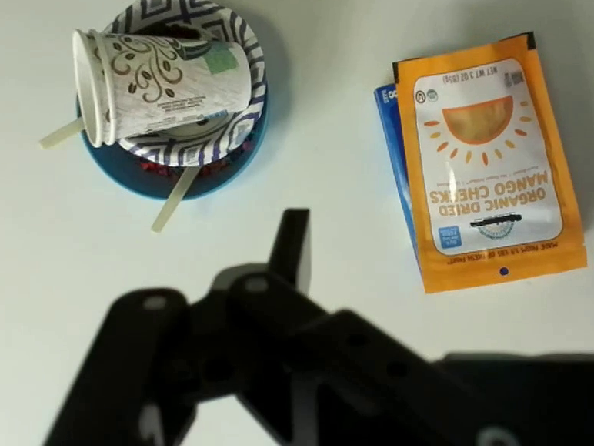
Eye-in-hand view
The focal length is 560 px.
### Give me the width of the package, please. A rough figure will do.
Roughly 14 cm.

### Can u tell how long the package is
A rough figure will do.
Roughly 21 cm.

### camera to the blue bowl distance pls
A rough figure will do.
Roughly 50 cm.

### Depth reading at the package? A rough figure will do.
Roughly 49 cm.

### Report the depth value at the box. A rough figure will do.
Roughly 52 cm.

